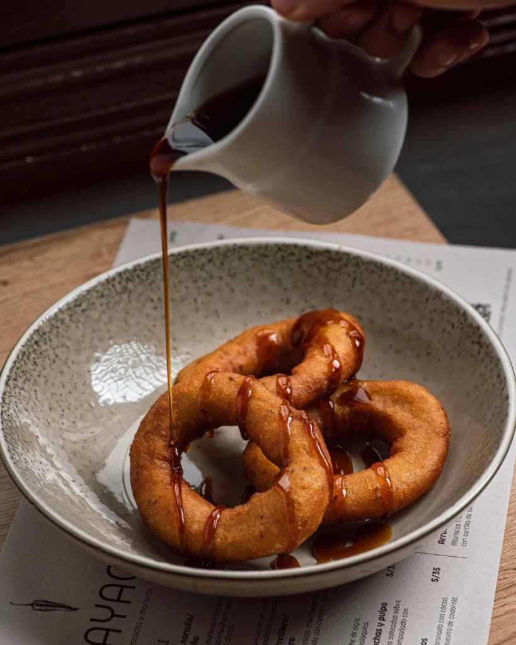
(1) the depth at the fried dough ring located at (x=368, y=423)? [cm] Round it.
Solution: Approximately 47 cm.
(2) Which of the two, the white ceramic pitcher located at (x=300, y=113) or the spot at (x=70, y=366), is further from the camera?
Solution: Farther: the spot at (x=70, y=366)
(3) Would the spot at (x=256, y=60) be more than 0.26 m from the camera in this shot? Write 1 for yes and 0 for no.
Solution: 1
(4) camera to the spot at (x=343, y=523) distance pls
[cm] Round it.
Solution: About 43 cm.
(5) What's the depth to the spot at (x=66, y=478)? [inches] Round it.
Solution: Maybe 18 in.
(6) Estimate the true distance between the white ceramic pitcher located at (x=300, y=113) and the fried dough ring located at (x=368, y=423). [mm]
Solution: I'd say 131 mm.
